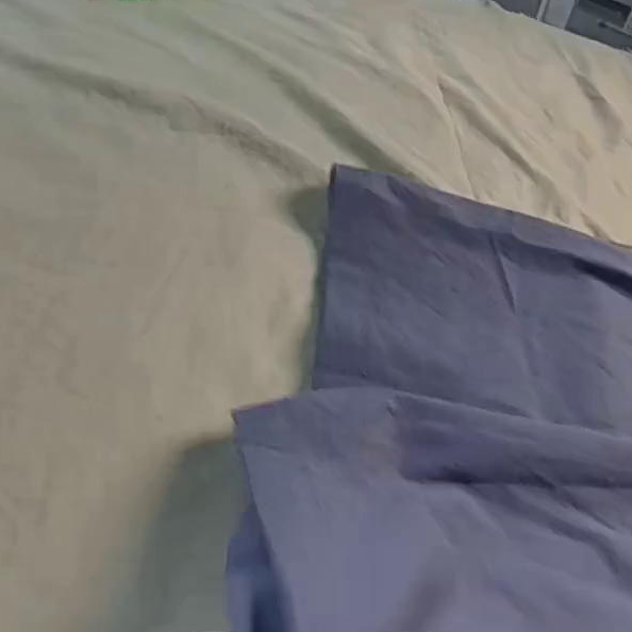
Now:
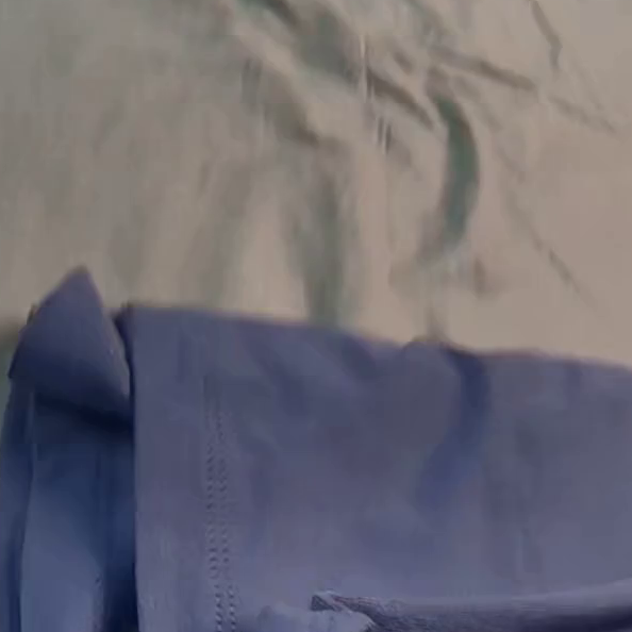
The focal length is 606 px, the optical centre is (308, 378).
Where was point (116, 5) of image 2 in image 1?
[273, 197]
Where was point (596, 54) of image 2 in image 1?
out of view
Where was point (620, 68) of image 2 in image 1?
out of view
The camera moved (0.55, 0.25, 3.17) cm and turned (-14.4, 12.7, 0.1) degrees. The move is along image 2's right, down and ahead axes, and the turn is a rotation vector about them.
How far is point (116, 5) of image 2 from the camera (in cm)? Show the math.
Match in image 1: (273, 197)
Lens distortion: too large to triangulate
Depth by eye ≈ 25.2 cm
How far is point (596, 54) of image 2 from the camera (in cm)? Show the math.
Match in image 1: out of view, so can't triangulate
Depth by eye ≈ 47.1 cm
